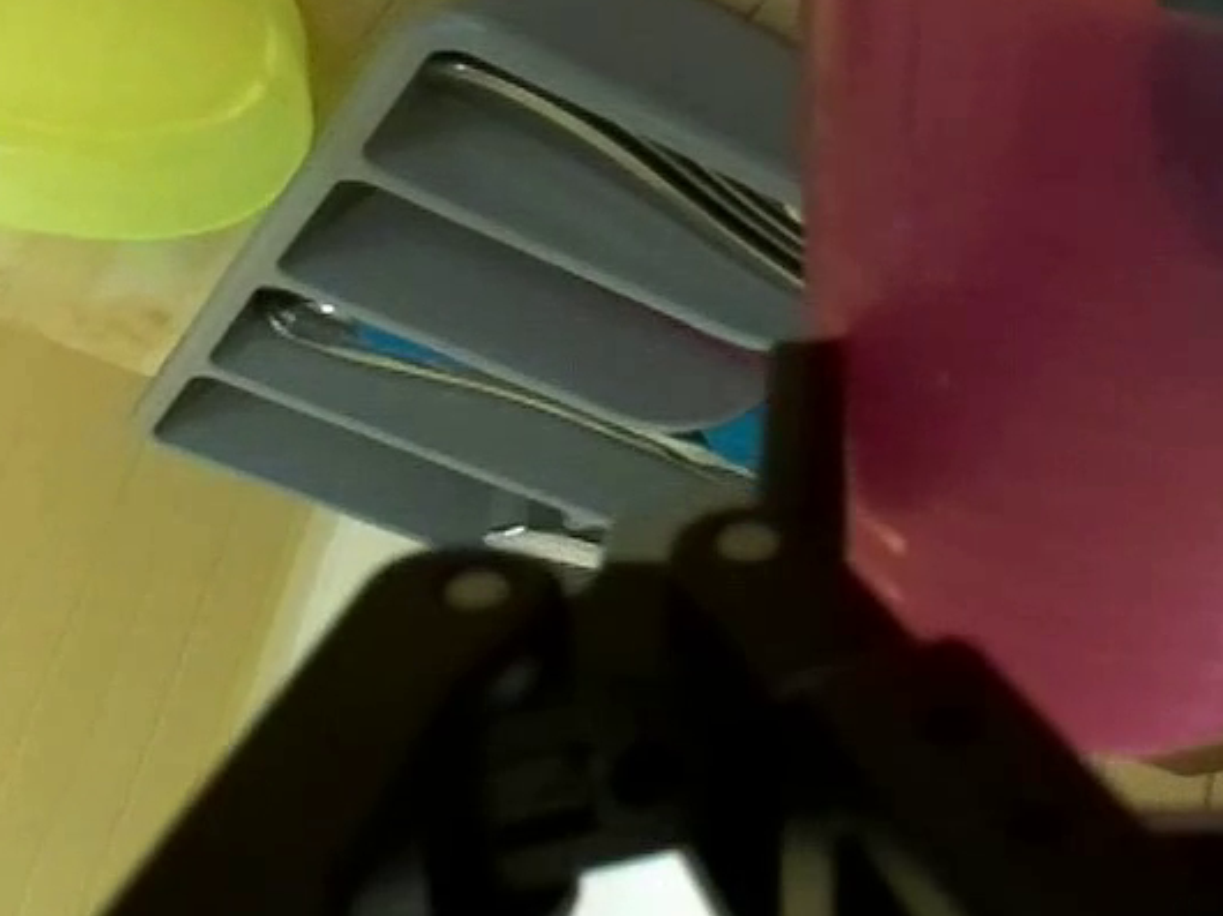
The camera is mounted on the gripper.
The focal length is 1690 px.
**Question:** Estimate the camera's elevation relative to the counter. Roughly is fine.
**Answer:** The camera is at 22cm.

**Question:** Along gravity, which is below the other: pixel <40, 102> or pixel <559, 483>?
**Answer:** It's pixel <40, 102>.

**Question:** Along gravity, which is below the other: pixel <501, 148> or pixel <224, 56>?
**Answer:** Pixel <224, 56> is lower.

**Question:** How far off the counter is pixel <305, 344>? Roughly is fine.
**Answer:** Its height is 3cm.

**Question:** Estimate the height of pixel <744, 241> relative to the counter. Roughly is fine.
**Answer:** It's 3cm up.

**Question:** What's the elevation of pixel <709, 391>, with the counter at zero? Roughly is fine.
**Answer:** Its height is 3cm.

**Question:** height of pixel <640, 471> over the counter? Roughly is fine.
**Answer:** It's 3cm up.

